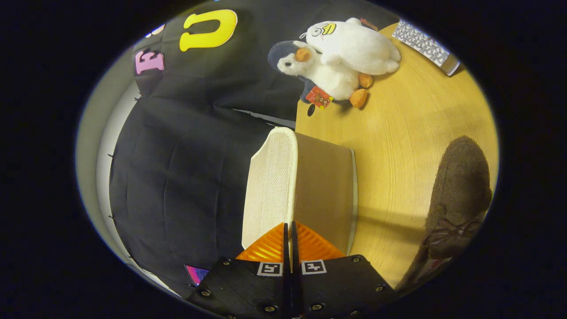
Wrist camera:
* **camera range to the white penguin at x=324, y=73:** 223 mm.
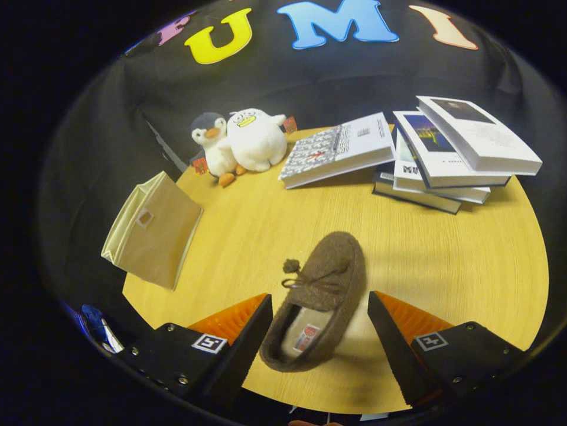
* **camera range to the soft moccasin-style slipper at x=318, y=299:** 209 mm.
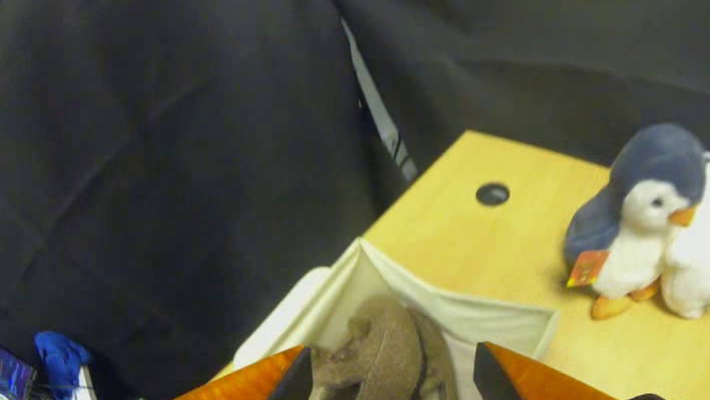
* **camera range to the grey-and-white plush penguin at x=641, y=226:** 211 mm.
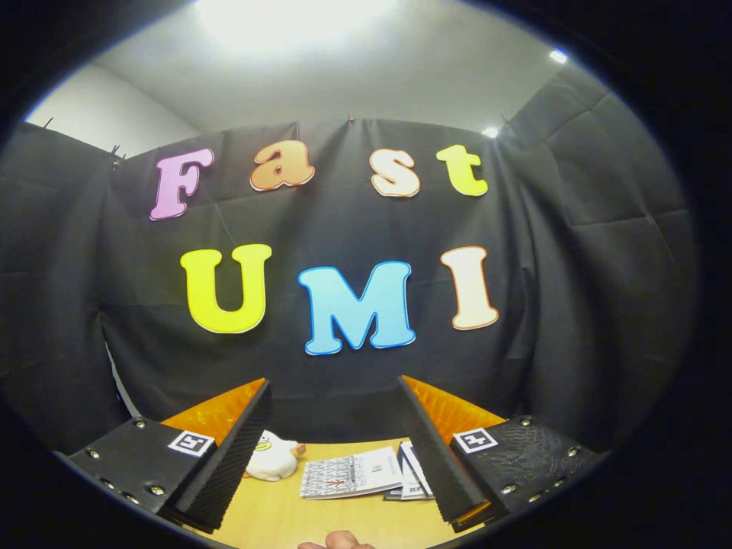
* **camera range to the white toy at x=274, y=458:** 409 mm.
